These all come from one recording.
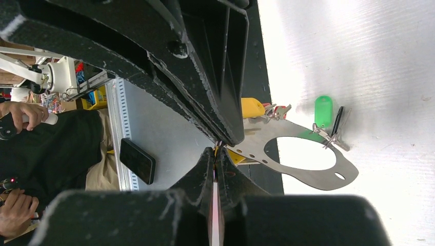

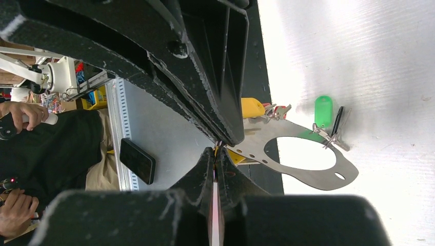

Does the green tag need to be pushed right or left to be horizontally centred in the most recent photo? left
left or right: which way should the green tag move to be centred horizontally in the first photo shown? left
